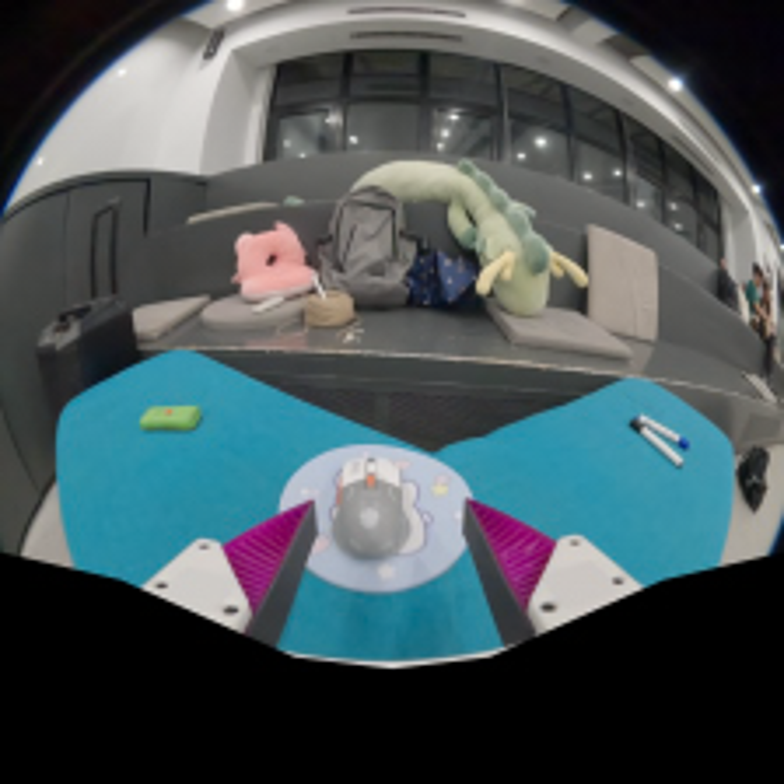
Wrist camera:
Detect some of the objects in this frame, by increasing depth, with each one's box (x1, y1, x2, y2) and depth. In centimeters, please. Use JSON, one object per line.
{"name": "gray ball", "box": [332, 480, 410, 560], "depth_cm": 22.6}
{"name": "green eraser", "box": [140, 406, 203, 430], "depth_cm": 36.5}
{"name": "green dragon plush", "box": [354, 161, 588, 315], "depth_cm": 80.5}
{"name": "beige seat cushion", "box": [133, 294, 210, 343], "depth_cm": 84.8}
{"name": "beige seat cushion", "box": [200, 294, 304, 329], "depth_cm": 85.1}
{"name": "beige seat cushion", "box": [486, 301, 634, 360], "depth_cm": 87.1}
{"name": "gray backpack", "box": [318, 186, 416, 308], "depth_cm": 95.2}
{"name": "beige seat cushion", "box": [588, 224, 658, 343], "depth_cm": 97.9}
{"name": "dark blue bag", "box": [406, 245, 480, 308], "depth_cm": 100.5}
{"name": "pink plush pillow", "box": [231, 224, 315, 301], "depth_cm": 106.4}

